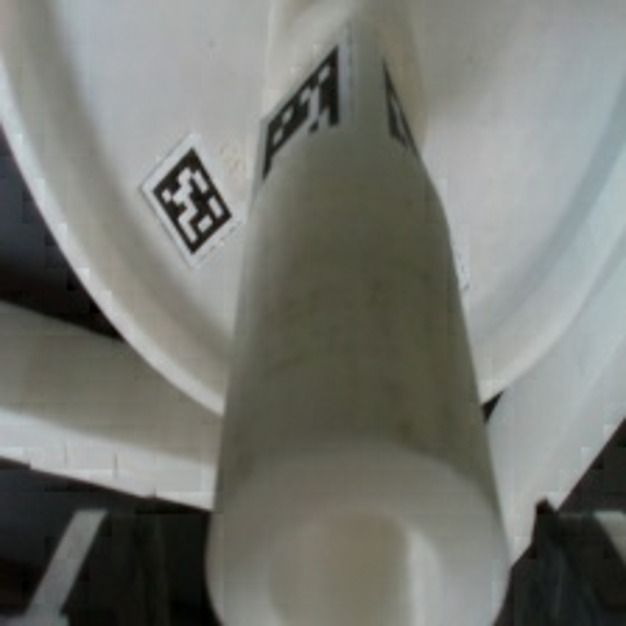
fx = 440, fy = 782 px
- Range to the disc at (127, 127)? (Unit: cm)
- Looks like 14.5 centimeters.
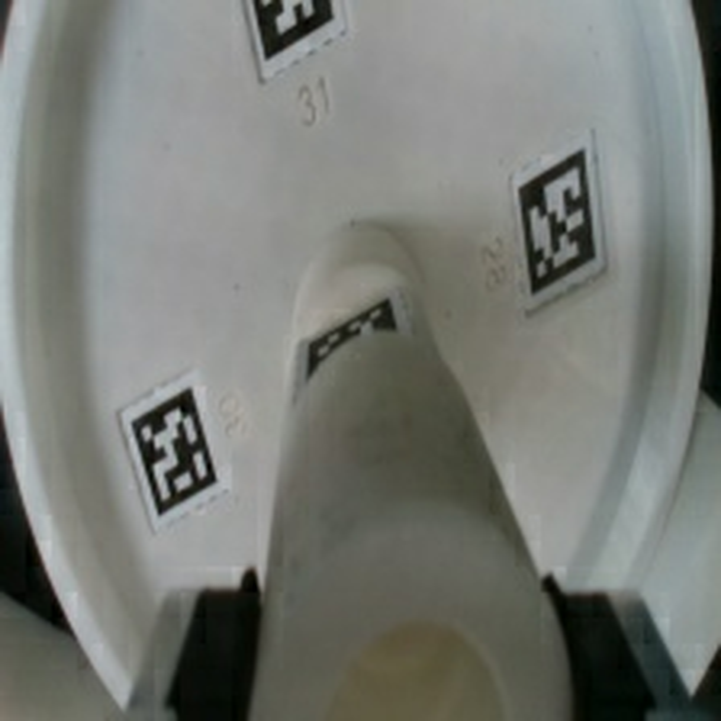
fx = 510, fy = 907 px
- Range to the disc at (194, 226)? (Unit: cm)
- Looks like 14.7 centimeters.
